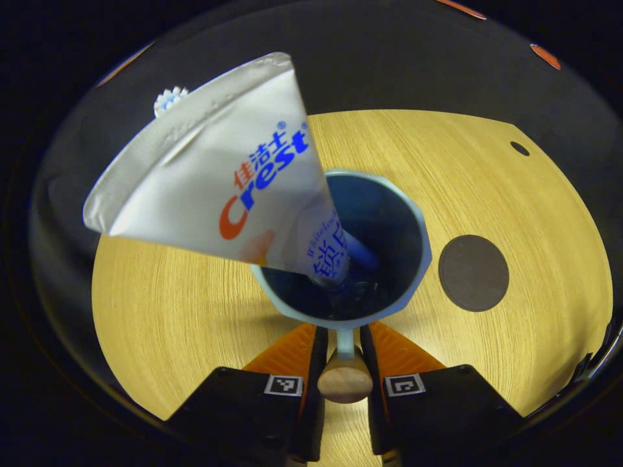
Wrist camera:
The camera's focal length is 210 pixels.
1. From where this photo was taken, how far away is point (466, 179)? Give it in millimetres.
269 millimetres
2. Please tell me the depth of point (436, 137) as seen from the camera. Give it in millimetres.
322 millimetres
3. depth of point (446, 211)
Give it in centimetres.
26 centimetres
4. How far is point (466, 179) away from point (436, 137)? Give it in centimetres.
13 centimetres
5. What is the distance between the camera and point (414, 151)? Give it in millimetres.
315 millimetres
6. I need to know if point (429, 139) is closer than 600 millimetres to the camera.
yes
